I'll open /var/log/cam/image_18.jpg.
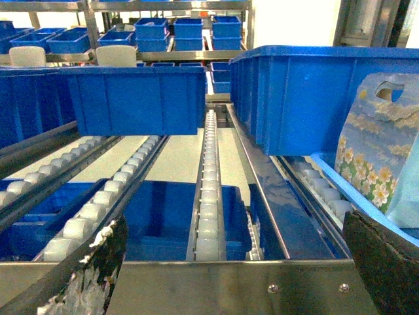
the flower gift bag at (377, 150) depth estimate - 329 mm
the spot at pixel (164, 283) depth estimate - 207 mm
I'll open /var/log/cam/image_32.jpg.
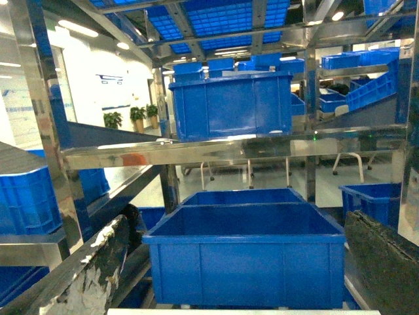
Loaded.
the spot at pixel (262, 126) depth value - 745 mm
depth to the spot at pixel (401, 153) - 437 mm
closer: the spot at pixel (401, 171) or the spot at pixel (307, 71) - The spot at pixel (401, 171)
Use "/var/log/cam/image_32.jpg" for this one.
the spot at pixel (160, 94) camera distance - 1147 mm
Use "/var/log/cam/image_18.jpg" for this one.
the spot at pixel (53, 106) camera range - 651 mm
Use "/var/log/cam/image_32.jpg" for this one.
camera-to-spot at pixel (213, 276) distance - 611 mm
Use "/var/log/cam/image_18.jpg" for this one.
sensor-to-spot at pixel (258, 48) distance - 455 mm
